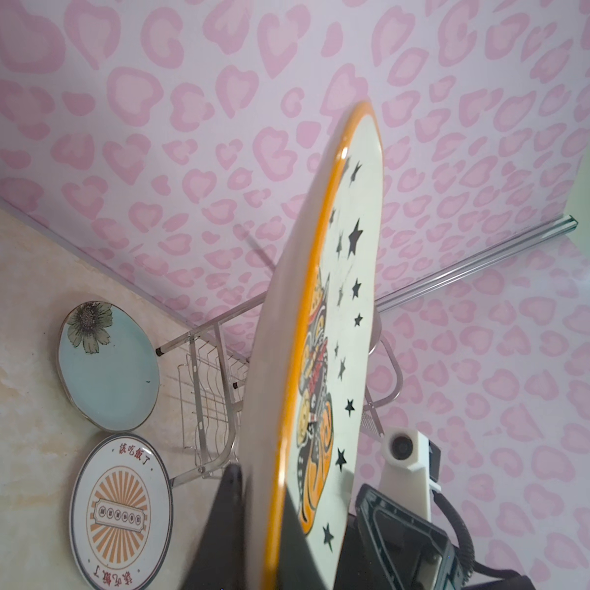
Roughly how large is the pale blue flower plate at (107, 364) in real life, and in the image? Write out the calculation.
Physical span: about 19.7 cm
Opposite edges: (84, 303), (131, 430)
Span in pixels = sqrt((131 - 84)^2 + (430 - 303)^2) = 135 px
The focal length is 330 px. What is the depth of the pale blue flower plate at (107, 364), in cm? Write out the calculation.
Depth = focal length * physical span / span in pixels = 330 * 19.7 / 135 = 48.2 cm
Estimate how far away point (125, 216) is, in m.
0.582
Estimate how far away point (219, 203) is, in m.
0.607
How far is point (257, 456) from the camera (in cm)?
7.8
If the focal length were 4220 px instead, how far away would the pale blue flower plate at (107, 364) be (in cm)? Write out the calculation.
Depth = focal length * physical span / span in pixels = 4220 * 19.7 / 135 = 615.8 cm
